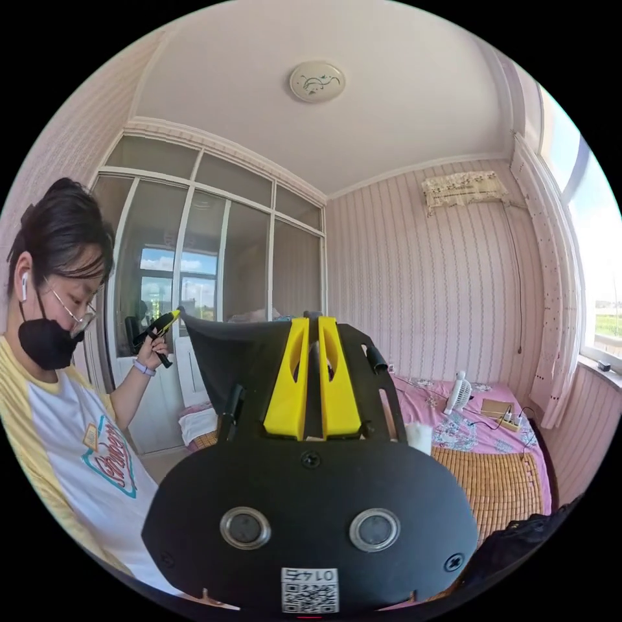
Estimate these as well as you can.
If I'm looking through this camera, how far away is the spot at (470, 352)? Roughly is fine. Tell me briefly. -> From where the picture was taken, the spot at (470, 352) is about 5 feet away.
What's the distance from my viewpoint to the spot at (357, 207)? Roughly is fine. Tell me briefly. -> The distance between the lens and the spot at (357, 207) is 7 feet.
The spot at (432, 407) closer than the spot at (418, 169)? Answer yes or no. -> Yes.
